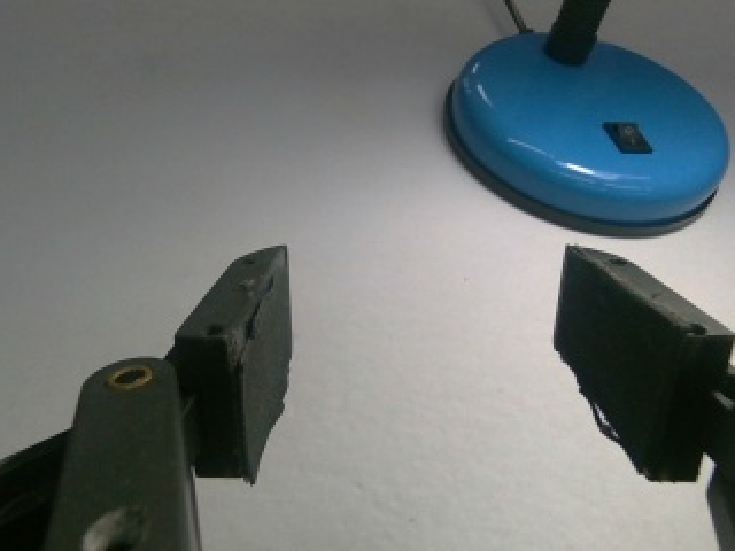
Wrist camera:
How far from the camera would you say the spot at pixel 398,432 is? 15.6 centimeters
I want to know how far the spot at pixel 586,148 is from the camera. 21.9 centimeters
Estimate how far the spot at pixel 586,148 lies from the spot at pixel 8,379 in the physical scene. 23.6 centimeters
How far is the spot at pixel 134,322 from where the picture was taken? 17.1 centimeters
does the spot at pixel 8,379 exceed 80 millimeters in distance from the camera yes
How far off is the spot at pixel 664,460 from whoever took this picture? 7.3 centimeters
